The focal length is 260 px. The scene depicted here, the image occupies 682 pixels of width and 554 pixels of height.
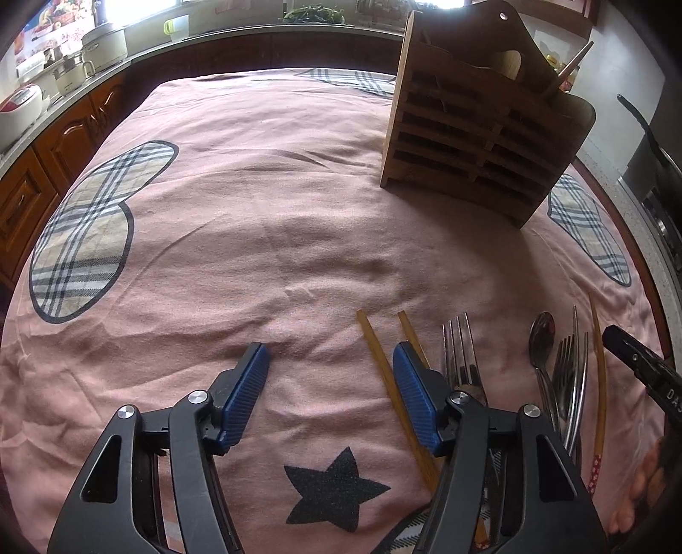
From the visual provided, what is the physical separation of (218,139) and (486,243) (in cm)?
25.3

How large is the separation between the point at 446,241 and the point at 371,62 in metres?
1.20

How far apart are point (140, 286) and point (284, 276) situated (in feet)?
0.29

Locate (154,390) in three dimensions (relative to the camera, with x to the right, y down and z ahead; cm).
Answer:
(-8.5, 5.4, 10.0)

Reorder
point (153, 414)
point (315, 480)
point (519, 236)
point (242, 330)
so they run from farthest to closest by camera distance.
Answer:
point (519, 236), point (242, 330), point (315, 480), point (153, 414)

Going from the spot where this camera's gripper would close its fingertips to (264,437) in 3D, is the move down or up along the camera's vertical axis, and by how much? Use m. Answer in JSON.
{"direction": "down", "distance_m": 0.034}

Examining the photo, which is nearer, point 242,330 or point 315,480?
point 315,480

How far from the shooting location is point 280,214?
0.16 meters

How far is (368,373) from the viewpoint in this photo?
11.8cm

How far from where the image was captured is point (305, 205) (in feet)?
0.56

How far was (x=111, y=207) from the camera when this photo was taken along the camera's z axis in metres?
0.16

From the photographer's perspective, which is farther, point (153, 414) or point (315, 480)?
point (315, 480)

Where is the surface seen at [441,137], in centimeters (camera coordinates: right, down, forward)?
(7.7, -9.7, 14.8)

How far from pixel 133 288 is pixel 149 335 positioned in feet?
0.12

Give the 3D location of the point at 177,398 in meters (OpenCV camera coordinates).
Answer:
(-0.071, 0.056, 0.100)

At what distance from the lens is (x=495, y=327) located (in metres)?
0.14

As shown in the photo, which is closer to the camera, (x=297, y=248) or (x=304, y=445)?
(x=304, y=445)

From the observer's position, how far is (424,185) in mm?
187

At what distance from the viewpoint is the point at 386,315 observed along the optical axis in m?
0.14

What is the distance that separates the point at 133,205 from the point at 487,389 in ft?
0.90

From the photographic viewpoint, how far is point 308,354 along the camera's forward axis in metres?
0.12

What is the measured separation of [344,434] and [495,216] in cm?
20.4

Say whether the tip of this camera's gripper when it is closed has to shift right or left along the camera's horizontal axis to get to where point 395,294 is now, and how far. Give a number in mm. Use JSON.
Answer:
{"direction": "right", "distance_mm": 38}

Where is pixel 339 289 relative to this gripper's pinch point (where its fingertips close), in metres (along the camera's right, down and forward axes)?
(0.007, -0.030, 0.010)

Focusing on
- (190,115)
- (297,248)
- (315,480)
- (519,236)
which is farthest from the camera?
(190,115)

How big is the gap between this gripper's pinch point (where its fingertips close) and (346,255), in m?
0.06

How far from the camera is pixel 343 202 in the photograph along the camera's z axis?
17.7 centimetres
